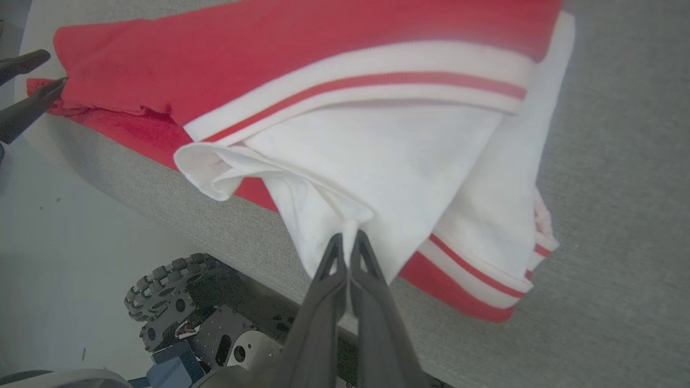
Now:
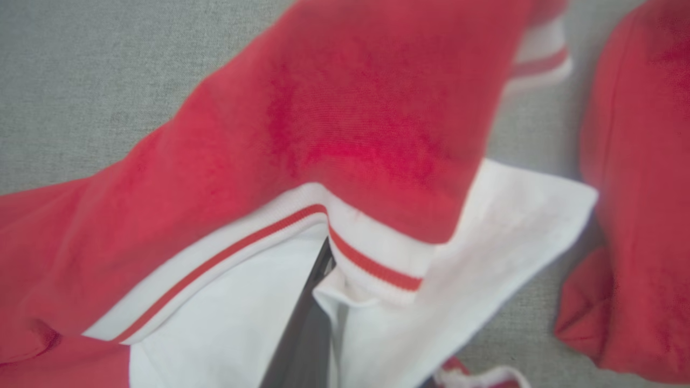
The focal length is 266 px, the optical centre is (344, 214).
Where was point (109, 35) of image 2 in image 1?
out of view
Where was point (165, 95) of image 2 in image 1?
out of view
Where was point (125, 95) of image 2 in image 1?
out of view
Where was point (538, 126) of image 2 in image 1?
out of view
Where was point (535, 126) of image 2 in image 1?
out of view
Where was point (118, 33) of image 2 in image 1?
out of view
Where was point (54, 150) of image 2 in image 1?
out of view
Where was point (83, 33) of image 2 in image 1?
out of view
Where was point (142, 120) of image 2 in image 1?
out of view
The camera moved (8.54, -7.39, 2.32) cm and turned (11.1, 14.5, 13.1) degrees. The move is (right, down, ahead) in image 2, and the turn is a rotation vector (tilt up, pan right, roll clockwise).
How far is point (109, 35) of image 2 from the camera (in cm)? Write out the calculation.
Match in image 1: out of view, so can't triangulate
Estimated depth ≈ 15.8 cm
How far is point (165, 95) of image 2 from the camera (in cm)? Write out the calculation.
Match in image 1: out of view, so can't triangulate
Estimated depth ≈ 14.0 cm
